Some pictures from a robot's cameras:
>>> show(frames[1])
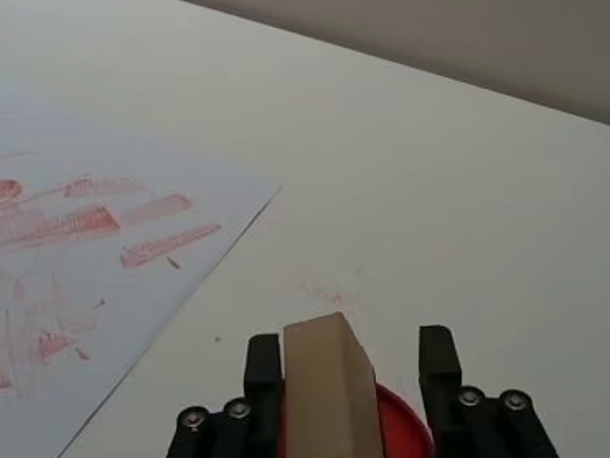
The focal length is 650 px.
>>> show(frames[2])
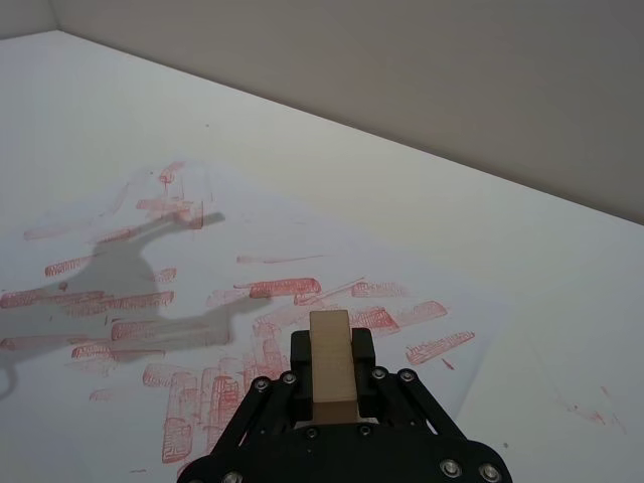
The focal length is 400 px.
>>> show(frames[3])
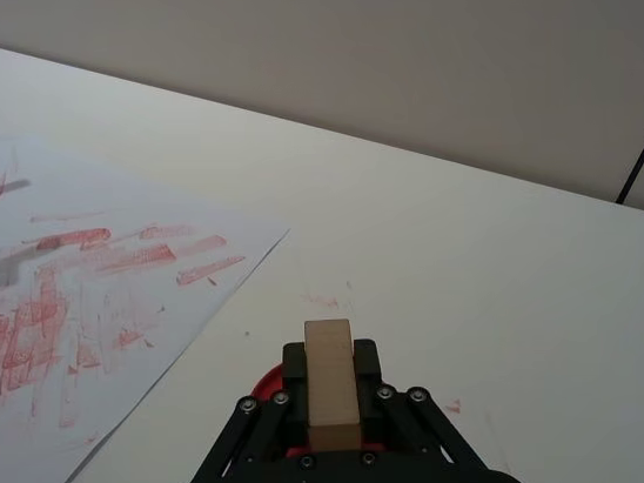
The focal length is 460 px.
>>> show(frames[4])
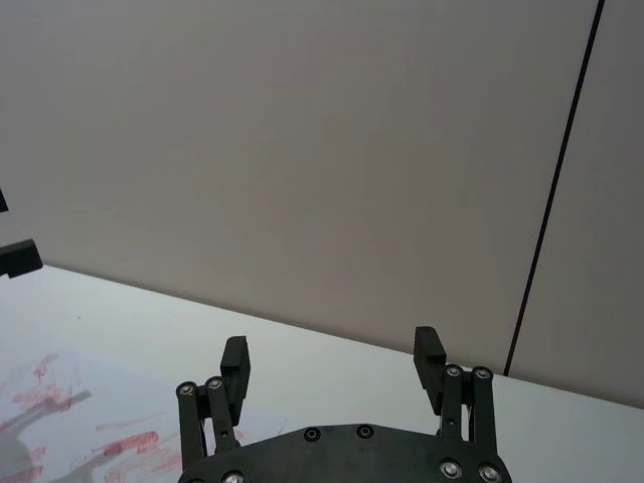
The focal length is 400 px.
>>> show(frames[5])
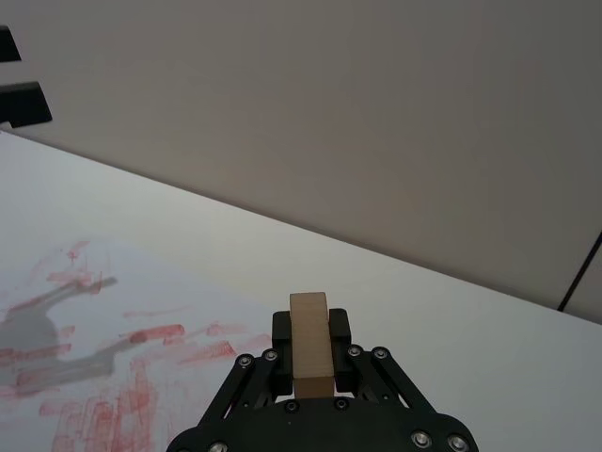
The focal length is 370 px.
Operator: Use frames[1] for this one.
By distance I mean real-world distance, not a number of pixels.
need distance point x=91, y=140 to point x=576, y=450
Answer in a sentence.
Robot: My estimate is 0.251 m.
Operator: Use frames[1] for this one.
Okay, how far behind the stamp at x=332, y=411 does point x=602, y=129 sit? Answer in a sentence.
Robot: I'd say 0.208 m.
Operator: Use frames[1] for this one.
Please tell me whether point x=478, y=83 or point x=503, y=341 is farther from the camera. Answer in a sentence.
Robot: It's point x=478, y=83.
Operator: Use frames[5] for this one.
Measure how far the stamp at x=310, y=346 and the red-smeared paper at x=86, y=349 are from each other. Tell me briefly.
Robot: Looks like 0.227 m.
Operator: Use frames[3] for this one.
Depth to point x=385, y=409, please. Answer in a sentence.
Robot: The depth is 0.141 m.
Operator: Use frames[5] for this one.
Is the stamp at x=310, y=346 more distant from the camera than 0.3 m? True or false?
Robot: False
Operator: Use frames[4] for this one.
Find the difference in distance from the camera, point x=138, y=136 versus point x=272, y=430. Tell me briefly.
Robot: Around 0.156 m, I think.
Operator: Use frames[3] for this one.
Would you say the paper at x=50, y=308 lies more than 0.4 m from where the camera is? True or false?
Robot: False
